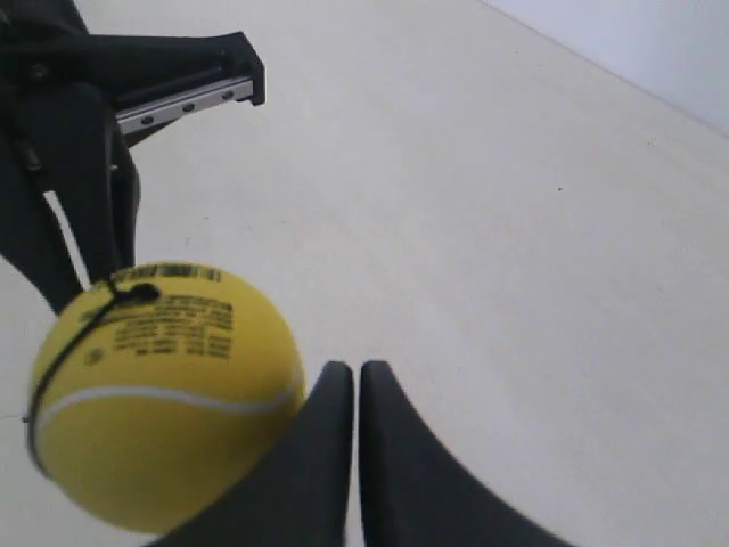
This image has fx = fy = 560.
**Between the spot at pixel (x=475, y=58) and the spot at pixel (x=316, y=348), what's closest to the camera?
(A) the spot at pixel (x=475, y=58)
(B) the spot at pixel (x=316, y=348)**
(B) the spot at pixel (x=316, y=348)

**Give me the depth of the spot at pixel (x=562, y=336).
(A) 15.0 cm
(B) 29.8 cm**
(B) 29.8 cm

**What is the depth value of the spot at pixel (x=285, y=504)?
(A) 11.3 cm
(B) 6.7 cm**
(B) 6.7 cm

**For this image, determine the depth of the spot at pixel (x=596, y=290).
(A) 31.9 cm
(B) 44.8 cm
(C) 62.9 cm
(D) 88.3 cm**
(A) 31.9 cm

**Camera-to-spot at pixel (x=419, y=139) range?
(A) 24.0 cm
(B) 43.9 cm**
(B) 43.9 cm

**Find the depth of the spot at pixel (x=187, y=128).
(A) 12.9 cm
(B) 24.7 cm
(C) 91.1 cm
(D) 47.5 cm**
(D) 47.5 cm

